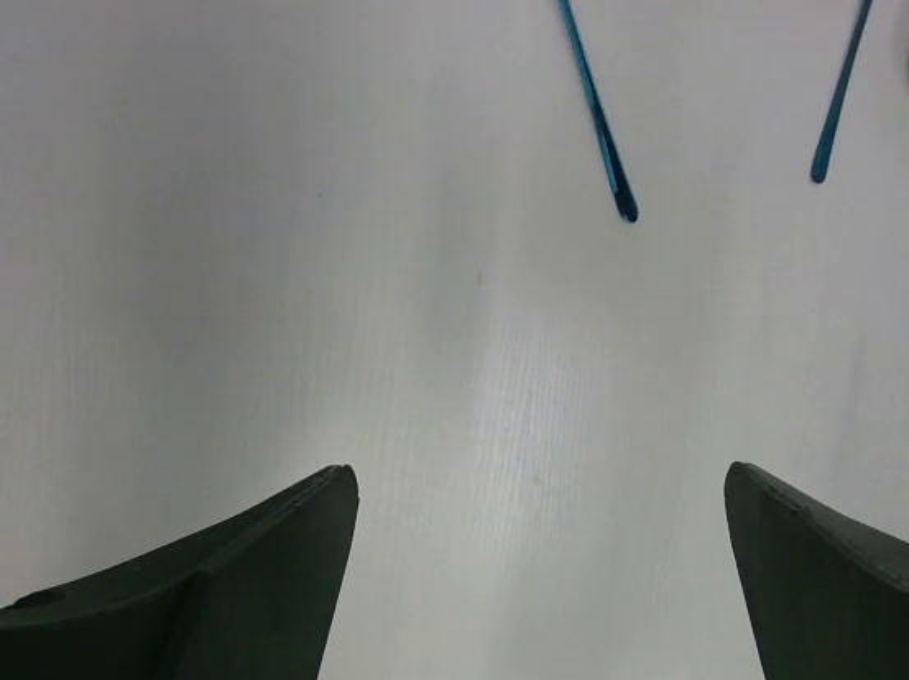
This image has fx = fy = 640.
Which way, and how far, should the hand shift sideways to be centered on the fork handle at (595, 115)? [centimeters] Right by 2.9 cm.
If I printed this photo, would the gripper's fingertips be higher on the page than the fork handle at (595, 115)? No.
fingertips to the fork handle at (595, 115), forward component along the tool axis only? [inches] 9.9 in.
